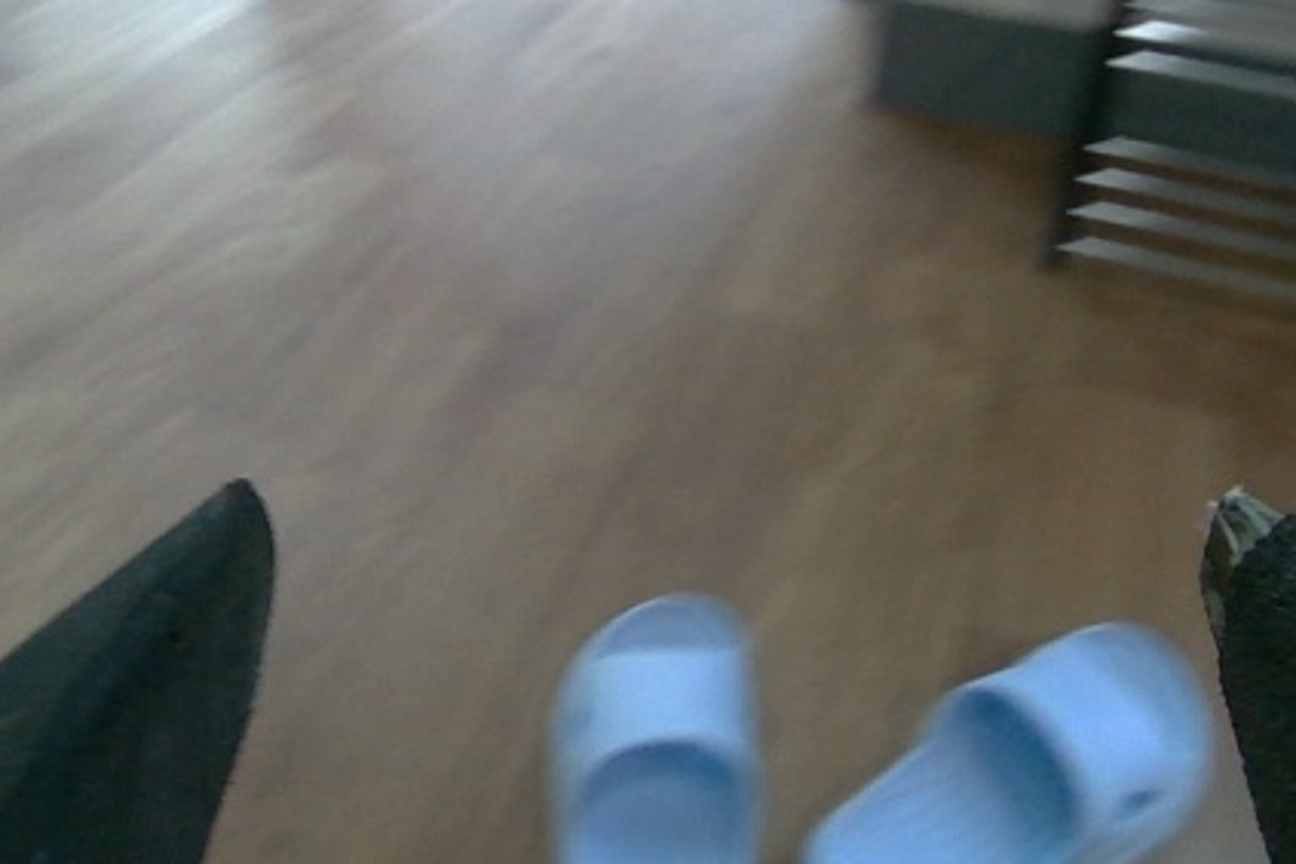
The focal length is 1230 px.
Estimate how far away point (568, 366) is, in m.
0.894
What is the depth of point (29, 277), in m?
0.987
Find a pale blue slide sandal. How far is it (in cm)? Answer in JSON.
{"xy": [657, 773], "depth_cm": 61.2}
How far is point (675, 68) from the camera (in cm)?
131.2
